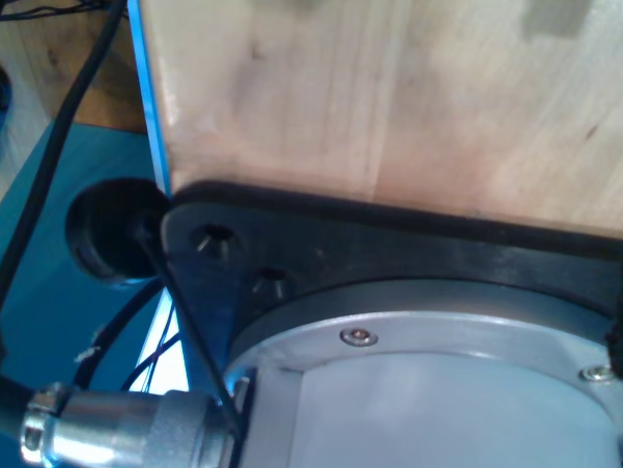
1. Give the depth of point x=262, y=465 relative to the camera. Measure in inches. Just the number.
5.4
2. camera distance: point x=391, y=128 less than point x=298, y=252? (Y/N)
Y
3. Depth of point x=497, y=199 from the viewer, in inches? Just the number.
4.8
